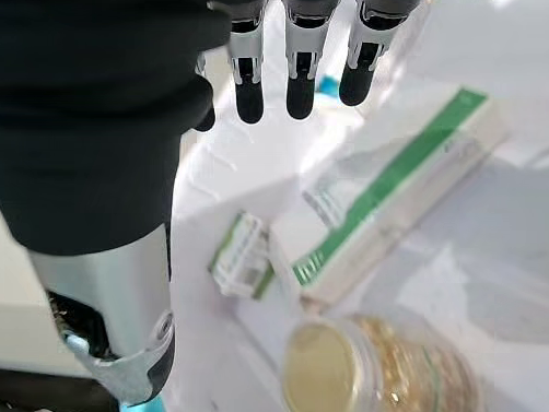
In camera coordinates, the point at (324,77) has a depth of 12.9 inches.
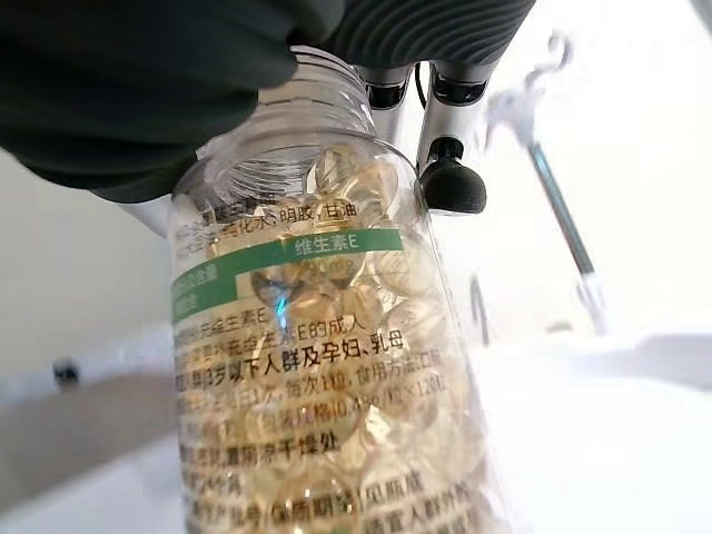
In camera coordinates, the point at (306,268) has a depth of 2.6 inches.
